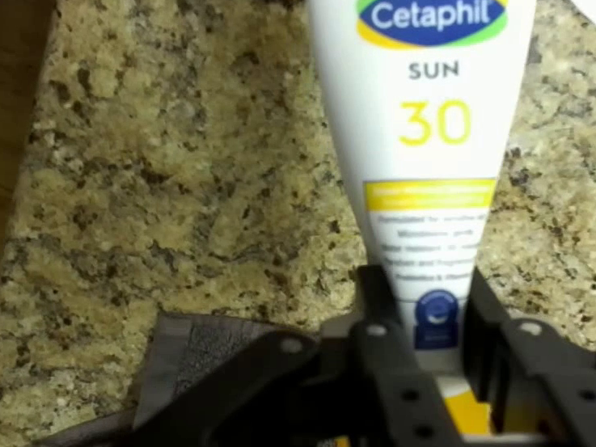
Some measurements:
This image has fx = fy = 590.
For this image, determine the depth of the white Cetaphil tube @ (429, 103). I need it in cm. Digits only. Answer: 14.8
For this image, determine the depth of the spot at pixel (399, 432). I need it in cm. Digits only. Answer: 8.7
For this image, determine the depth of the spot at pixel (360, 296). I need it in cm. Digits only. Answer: 15.1
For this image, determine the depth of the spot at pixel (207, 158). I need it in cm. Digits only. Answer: 28.7
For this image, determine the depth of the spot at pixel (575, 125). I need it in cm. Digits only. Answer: 28.1
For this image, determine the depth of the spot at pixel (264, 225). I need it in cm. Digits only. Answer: 29.9
